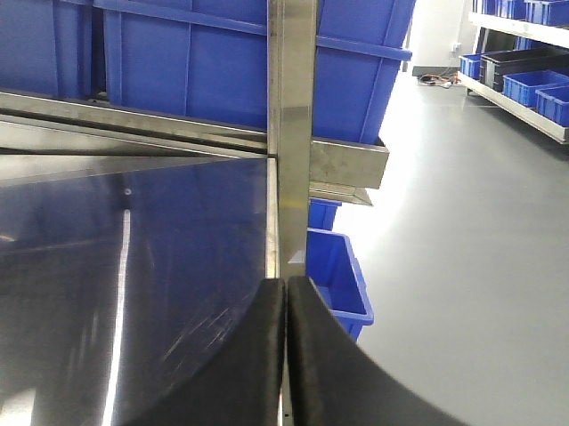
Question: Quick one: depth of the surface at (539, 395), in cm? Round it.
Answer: 123 cm

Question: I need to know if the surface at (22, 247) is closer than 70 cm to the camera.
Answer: yes

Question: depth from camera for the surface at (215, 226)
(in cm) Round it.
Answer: 46 cm

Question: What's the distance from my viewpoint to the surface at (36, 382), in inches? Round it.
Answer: 11 in

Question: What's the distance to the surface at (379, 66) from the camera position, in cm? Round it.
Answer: 69 cm

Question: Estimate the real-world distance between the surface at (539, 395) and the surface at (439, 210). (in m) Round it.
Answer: 1.08 m

